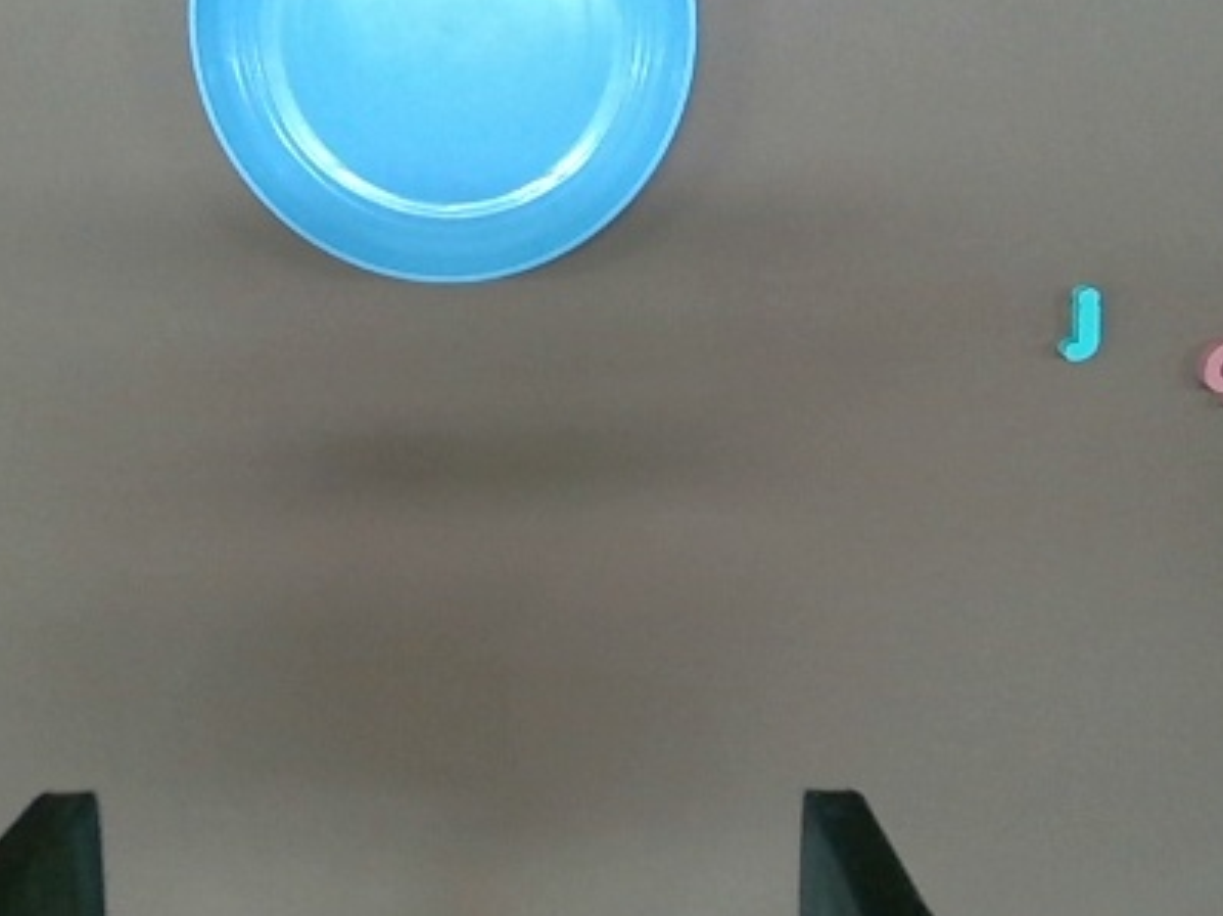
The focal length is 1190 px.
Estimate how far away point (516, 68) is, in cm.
48.8
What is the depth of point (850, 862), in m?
0.128
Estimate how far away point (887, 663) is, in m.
0.577
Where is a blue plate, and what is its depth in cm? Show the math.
Location: (442, 16)
Edges: (191, 21), (694, 21)
Span in pixels = 694 - 191 = 503 px
Actual span ≈ 19.8 cm
Distance = focal length * actual span / span in pixels = 1190 * 19.8 / 503 = 46.8 cm
